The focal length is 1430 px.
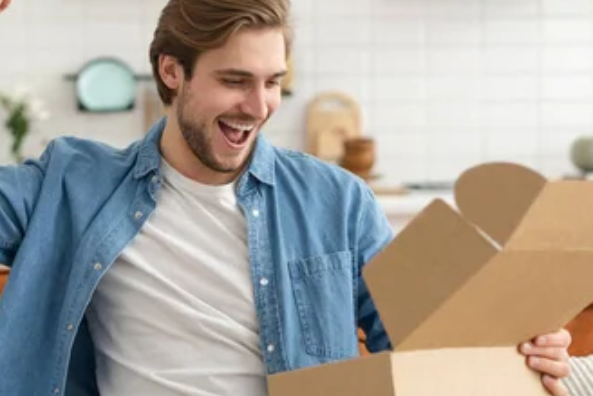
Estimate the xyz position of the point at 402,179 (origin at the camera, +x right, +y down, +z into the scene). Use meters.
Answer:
(0.41, -0.07, 5.62)

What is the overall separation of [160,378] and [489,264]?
73cm

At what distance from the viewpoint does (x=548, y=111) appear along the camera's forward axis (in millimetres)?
5634

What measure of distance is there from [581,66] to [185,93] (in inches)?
142

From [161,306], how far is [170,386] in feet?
0.43

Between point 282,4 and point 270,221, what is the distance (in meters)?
0.35

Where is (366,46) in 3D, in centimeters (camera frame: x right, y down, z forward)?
(27, -59, 560)

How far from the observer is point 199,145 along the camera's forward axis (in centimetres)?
229

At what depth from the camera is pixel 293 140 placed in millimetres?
5610

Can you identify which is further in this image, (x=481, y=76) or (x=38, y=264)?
(x=481, y=76)

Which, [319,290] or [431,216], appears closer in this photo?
[431,216]

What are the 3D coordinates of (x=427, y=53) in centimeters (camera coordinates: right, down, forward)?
(51, -56, 560)

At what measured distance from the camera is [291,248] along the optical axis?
231cm

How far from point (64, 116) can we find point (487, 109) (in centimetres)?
165

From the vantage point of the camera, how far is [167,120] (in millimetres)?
2391

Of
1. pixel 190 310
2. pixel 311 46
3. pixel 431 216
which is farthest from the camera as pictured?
pixel 311 46

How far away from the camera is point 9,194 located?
2.23 m

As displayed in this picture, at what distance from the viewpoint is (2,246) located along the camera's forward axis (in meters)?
2.23

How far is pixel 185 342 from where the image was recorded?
2.21 meters

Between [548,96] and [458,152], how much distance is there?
42 cm

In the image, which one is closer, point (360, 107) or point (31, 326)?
point (31, 326)

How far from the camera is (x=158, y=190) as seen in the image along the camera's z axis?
2326 millimetres

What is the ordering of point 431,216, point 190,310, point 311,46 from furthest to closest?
point 311,46 → point 190,310 → point 431,216
